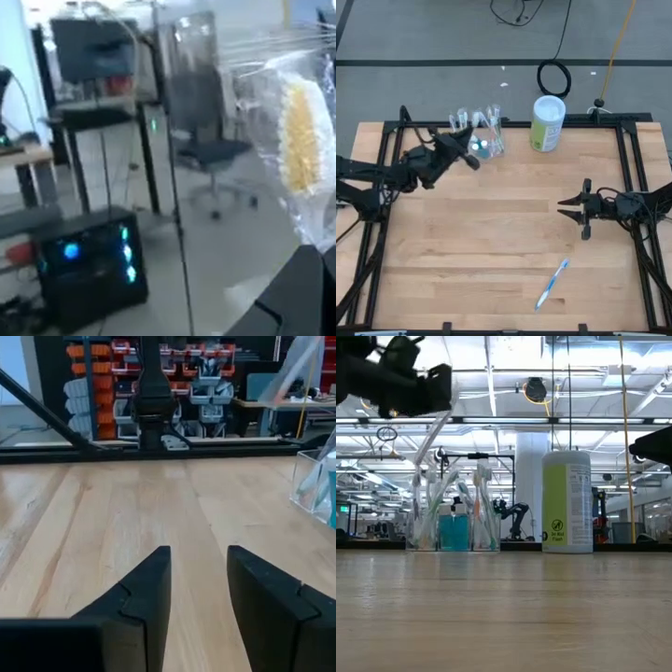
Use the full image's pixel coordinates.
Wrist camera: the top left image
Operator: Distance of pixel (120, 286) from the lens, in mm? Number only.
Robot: 2409
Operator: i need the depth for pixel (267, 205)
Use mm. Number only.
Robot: 3597
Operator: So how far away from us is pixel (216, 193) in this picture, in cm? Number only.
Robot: 394.6
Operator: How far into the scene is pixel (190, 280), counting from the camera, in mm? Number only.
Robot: 2598
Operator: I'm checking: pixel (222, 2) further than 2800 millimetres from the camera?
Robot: yes
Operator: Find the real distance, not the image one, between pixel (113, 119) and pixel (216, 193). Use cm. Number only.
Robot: 124.1
